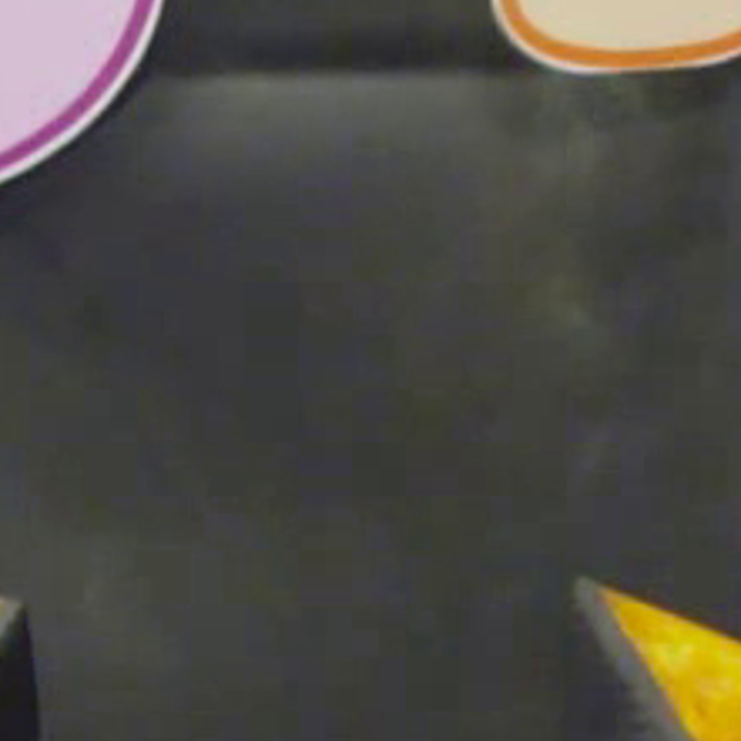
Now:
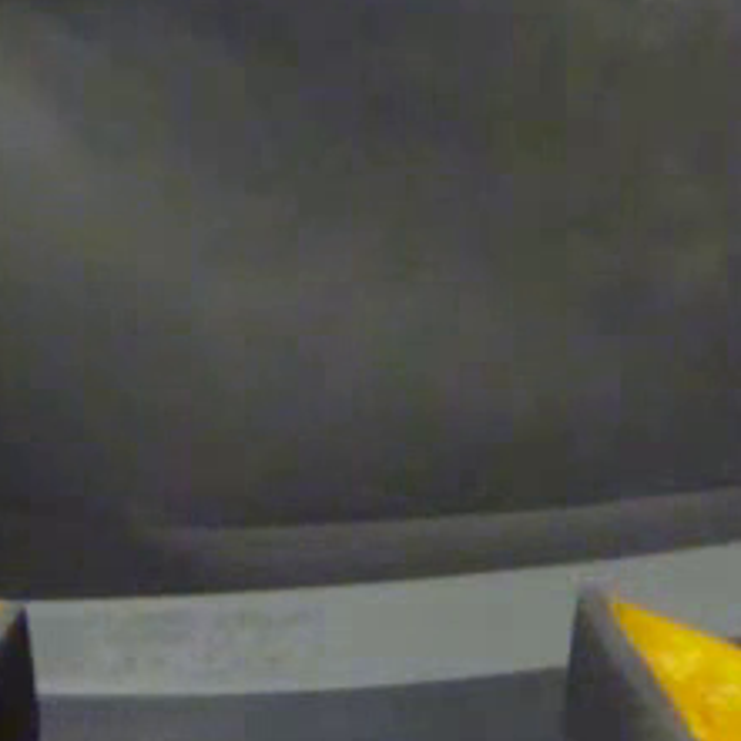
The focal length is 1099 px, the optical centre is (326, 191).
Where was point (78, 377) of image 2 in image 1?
out of view
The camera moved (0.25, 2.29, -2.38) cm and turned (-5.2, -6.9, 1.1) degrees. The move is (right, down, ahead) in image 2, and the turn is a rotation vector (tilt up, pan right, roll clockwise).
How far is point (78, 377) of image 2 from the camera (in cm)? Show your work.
Match in image 1: out of view, so can't triangulate
Estimated depth ≈ 31.0 cm
